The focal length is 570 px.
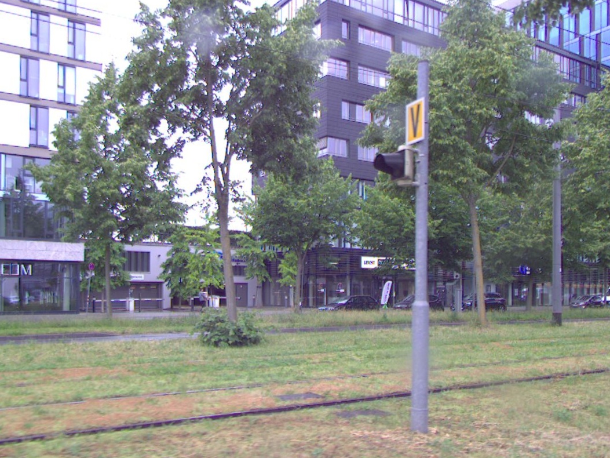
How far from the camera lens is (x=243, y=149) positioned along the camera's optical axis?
1537 cm

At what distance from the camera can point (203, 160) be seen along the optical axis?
14757 millimetres

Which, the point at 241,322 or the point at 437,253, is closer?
the point at 241,322

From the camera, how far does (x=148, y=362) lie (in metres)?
9.21

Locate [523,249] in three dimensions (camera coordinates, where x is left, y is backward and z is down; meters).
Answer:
(-15.02, -40.64, 1.41)

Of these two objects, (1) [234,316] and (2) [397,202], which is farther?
(2) [397,202]

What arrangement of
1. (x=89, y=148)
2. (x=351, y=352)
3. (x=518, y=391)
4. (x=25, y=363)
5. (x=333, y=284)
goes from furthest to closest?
(x=333, y=284) → (x=89, y=148) → (x=351, y=352) → (x=25, y=363) → (x=518, y=391)

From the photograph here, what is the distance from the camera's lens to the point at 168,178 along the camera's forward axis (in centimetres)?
2397

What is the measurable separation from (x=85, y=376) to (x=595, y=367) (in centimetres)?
835

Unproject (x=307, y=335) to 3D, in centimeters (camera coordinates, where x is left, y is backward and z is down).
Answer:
(-6, -1506, 274)

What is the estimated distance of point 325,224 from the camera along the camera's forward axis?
95.3 feet

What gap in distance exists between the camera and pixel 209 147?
14.6m

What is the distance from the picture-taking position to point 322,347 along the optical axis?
12.0 m

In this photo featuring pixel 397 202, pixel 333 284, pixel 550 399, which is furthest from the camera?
pixel 333 284

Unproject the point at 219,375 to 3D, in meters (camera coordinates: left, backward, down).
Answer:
(1.23, -8.00, 2.03)

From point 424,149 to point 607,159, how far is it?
23802mm

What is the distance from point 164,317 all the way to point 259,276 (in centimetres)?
2812

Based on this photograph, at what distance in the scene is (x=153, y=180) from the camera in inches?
994

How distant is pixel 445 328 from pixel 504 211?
24268 millimetres

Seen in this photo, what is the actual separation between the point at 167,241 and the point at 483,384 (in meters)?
45.7

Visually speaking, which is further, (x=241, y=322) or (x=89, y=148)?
(x=89, y=148)

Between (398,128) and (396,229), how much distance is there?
2908 centimetres

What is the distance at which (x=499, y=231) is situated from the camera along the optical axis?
40291 millimetres
